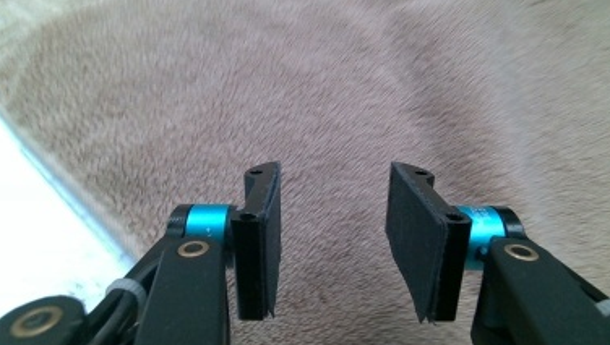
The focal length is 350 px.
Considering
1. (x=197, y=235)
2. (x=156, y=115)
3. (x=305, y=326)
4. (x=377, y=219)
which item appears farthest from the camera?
(x=156, y=115)

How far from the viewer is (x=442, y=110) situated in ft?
0.530

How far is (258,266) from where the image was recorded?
0.240 ft

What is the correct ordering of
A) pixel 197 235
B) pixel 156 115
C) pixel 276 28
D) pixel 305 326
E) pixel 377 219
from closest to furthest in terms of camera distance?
pixel 197 235 < pixel 305 326 < pixel 377 219 < pixel 156 115 < pixel 276 28

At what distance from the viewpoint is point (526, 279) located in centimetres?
6.2

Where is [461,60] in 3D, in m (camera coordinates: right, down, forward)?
(0.080, -0.057, 0.180)

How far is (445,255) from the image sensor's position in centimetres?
7.2

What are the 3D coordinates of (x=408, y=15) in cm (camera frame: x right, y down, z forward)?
(5.8, -8.8, 19.8)

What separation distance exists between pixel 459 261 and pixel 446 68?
13.1 cm

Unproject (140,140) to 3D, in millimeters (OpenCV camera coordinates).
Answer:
(-68, -13, 145)

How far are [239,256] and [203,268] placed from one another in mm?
10

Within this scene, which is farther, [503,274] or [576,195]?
[576,195]

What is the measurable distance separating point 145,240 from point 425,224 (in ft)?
0.314

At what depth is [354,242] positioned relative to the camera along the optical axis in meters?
0.127

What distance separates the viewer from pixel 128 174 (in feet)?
0.447

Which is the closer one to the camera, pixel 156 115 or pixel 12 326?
pixel 12 326

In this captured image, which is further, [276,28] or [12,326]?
[276,28]

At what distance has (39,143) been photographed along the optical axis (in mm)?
144

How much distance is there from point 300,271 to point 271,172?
4.5cm

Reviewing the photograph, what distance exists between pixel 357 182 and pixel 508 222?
6.7 centimetres

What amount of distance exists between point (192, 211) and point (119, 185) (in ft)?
0.229

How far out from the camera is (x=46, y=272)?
0.116 metres

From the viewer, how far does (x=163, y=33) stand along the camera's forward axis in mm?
183
